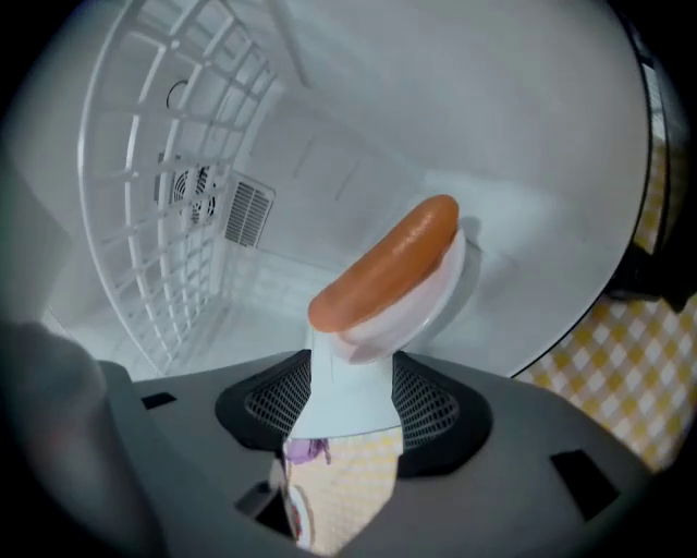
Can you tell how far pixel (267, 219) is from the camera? Pixel (267, 219) sits about 18.3 centimetres away.
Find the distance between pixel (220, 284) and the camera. Approximately 23.1 centimetres.
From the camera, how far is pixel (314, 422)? It's about 15.6 centimetres away.
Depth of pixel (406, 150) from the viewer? Somewhere near 14.7 centimetres.
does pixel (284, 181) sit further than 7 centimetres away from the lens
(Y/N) Y.
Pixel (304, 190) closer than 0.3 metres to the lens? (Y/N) Y.
